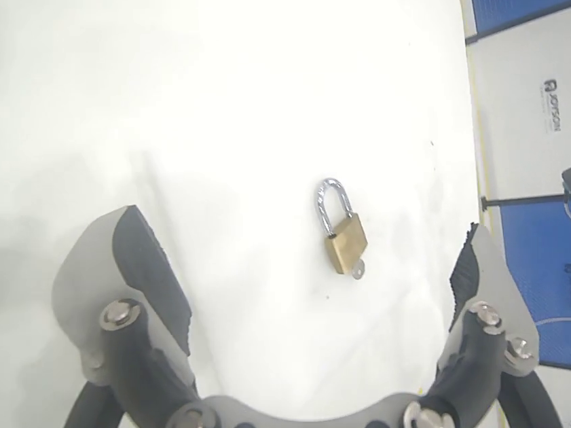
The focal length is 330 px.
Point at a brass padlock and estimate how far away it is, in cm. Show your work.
Position in the image: (345, 241)
Endpoints: (330, 178), (355, 279)
Apparent size = √((355 - 330)² + (279 - 178)²) = 104 px
True size ≈ 9.3 cm
Distance from the camera = focal length · true size / apparent size = 330 · 9.3 / 104 = 29.5 cm
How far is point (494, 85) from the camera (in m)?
2.73
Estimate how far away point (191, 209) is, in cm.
18.3
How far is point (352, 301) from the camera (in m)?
0.30
